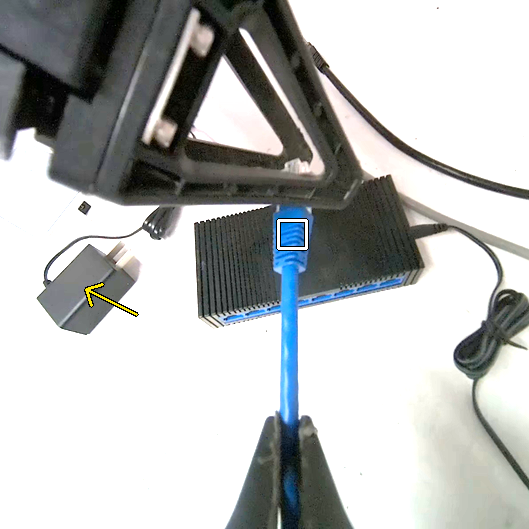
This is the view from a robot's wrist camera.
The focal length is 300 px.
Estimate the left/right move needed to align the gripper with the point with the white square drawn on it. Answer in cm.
0.3 centimetres to the right.
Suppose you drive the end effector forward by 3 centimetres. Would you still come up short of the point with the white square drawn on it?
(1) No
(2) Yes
(2) Yes
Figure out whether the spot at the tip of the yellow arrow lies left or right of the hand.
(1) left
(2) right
(1) left
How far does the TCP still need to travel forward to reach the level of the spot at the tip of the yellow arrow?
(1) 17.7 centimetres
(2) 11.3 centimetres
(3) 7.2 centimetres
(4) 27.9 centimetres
(2) 11.3 centimetres
